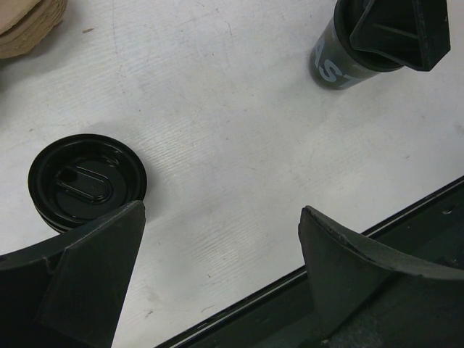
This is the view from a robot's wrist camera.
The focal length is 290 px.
Prompt: Suppose a robot labels objects in order along a horizontal pass, and the coffee cup at pixel [332, 63] gets an earlier label than the flat black lid at pixel [87, 181]. Did it start at the right or left?
Response: right

Prompt: If the robot visits the flat black lid at pixel [87, 181] first and then the coffee cup at pixel [332, 63], which way does it travel between them, left or right?
Response: right

Prompt: Compared with the flat black lid at pixel [87, 181], does the coffee cup at pixel [332, 63] have more room between it and the photo's top edge?
Response: no

